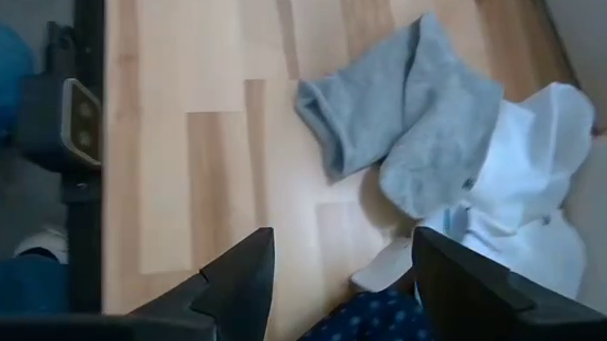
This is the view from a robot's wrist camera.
Of the two, the navy dotted garment at (357, 334) and the point at (171, 42), the one nearest the camera is the navy dotted garment at (357, 334).
Of the two, the point at (261, 247) and the point at (495, 243), the one nearest the camera is the point at (261, 247).
distance from the navy dotted garment at (357, 334) to the point at (261, 247) is roughly 15.2cm
In camera coordinates, the point at (550, 149) has a depth of 25.7cm.
Measured point to point, the point at (495, 243) and the point at (505, 150) are 7.1cm apart.
